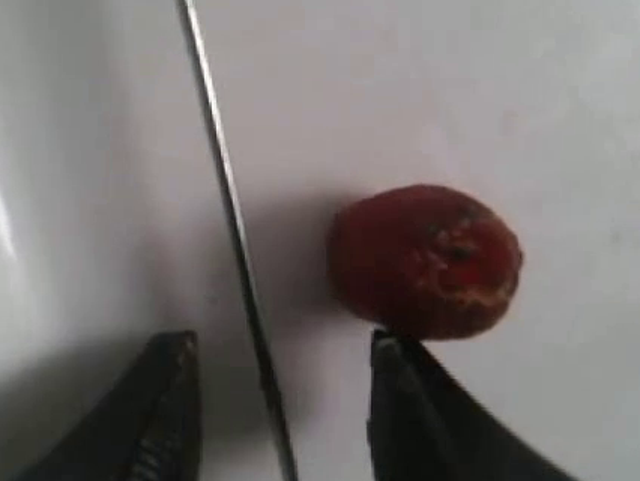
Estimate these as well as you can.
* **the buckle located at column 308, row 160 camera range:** Not in frame.
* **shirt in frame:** 0.
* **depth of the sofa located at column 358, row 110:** Not in view.
